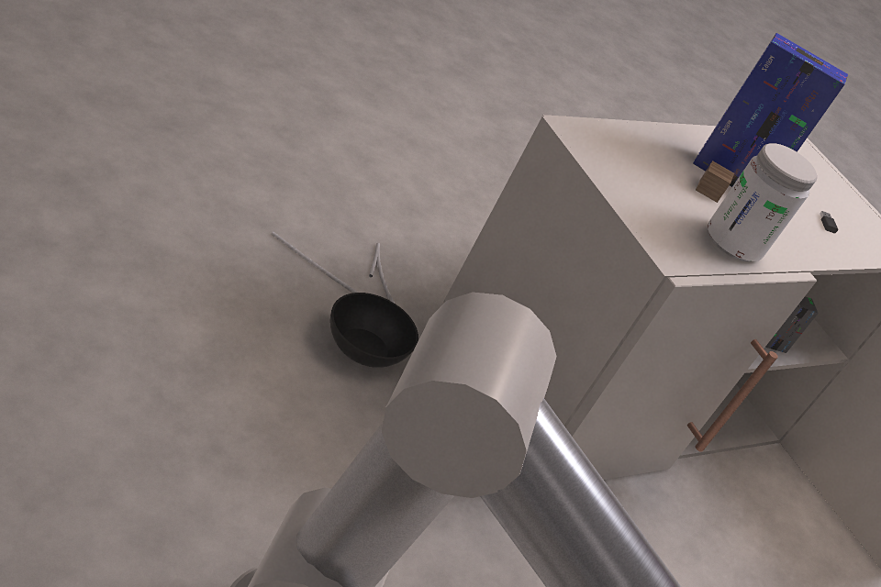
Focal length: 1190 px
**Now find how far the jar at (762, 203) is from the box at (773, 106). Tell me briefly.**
Going straight from the box at (773, 106) to the jar at (762, 203) covers 0.16 meters.

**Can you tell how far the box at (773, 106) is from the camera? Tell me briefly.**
The box at (773, 106) sits 1.34 meters from the camera.

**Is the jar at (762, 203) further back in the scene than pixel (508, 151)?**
no

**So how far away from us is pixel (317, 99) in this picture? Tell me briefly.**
The estimated depth of pixel (317, 99) from the camera is 1.85 meters.

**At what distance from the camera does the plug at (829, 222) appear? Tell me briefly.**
Relative to the camera, the plug at (829, 222) sits at a depth of 1.42 meters.

